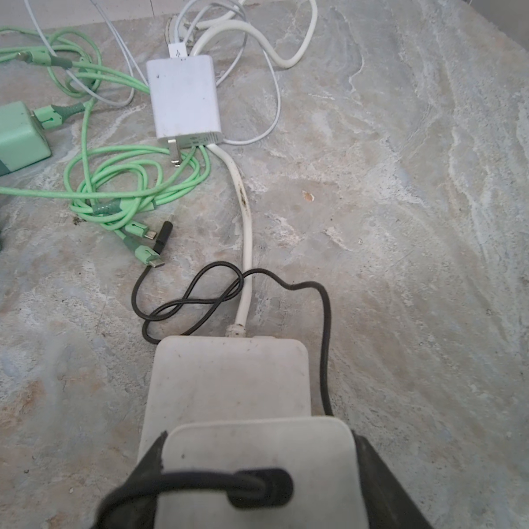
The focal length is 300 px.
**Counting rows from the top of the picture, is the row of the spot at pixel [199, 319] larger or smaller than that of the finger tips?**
smaller

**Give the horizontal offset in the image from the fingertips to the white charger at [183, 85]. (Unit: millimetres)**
left by 56 mm

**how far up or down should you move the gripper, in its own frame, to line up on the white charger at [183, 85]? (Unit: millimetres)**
up by 112 mm

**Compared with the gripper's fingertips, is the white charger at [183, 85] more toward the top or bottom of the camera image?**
top

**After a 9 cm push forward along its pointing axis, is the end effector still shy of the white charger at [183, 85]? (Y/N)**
Y

